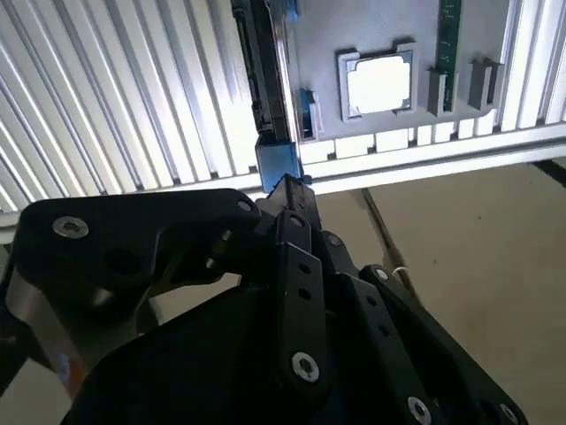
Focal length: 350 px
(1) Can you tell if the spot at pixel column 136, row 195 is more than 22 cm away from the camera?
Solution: no
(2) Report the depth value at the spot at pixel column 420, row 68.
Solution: 29.4 cm
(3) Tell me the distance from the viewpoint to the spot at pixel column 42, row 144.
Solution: 34.9 cm
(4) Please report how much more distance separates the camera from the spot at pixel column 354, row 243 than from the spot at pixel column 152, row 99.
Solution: 104.2 cm
